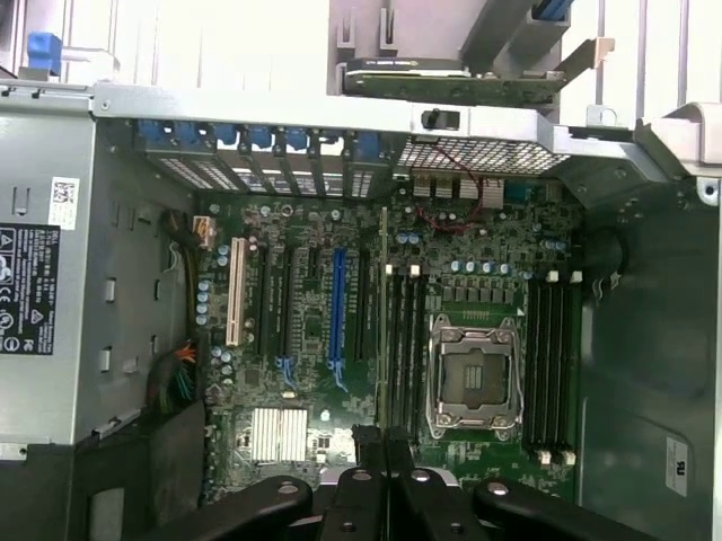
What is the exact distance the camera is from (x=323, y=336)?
36.6 centimetres

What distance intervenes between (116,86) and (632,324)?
0.347 m

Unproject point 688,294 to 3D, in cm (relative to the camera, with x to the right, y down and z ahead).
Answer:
(18.8, 1.1, 25.1)

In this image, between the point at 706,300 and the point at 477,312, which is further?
the point at 477,312

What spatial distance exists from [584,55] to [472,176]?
10.6 centimetres

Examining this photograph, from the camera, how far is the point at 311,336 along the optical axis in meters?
0.365

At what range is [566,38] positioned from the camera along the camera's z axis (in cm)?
40.5

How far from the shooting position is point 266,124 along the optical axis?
221mm

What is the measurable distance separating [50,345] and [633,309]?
1.163 ft

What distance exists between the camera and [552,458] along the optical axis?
1.168 feet

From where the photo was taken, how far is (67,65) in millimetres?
252

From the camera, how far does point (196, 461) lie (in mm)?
325

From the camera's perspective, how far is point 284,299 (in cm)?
35.7

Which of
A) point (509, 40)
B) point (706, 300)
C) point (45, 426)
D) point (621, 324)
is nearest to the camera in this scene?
point (45, 426)

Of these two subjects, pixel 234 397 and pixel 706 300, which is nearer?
pixel 706 300

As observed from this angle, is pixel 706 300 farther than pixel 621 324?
No

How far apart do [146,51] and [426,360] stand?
36.2cm

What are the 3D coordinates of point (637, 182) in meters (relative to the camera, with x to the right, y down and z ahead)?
(0.164, -0.055, 0.260)

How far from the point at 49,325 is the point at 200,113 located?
0.128m

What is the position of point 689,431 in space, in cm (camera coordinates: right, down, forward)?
(18.5, 8.7, 24.7)

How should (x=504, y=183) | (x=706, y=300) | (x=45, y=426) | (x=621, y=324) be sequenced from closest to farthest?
(x=45, y=426), (x=706, y=300), (x=621, y=324), (x=504, y=183)

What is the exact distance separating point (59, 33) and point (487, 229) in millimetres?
409

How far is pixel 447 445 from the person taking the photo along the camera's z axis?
1.202 feet
